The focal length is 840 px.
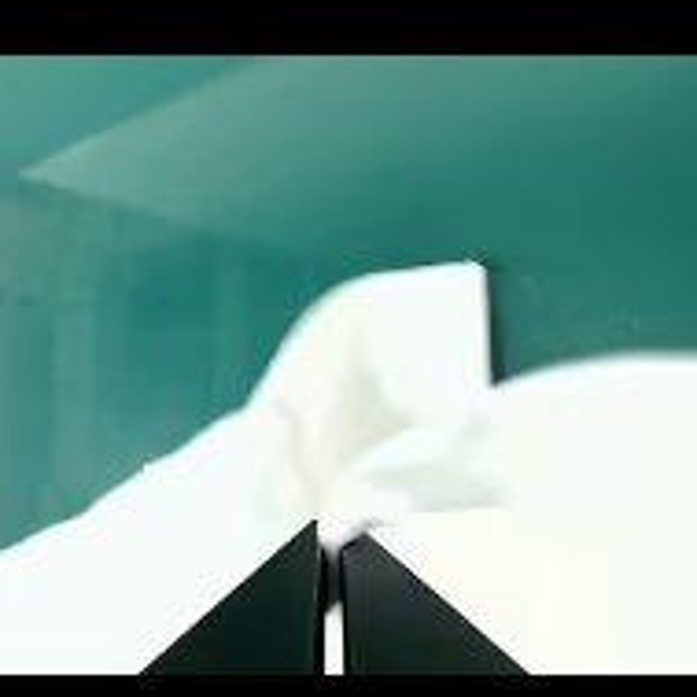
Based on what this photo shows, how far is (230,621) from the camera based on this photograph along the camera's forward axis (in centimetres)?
11.6

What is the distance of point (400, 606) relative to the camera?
122 millimetres

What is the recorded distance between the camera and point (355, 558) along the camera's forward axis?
0.14 metres

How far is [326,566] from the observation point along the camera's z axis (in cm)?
14.4

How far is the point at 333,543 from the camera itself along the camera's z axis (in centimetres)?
15.0
